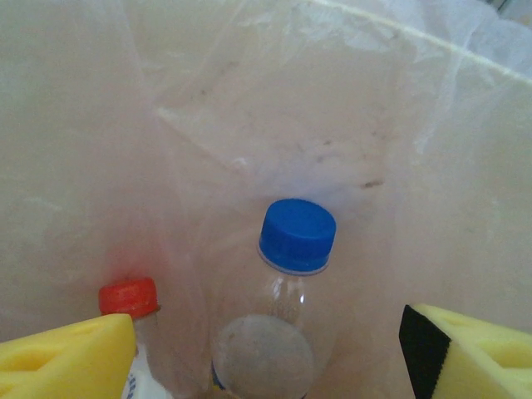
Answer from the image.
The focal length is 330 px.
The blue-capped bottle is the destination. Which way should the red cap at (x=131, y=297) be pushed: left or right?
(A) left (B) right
(B)
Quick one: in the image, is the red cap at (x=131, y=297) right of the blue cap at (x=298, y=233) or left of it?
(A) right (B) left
(B)
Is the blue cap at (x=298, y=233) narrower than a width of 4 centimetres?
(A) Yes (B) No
(A)
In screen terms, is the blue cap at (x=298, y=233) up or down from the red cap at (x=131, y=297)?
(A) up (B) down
(A)
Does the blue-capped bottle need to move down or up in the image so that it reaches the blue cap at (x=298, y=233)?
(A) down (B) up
(B)
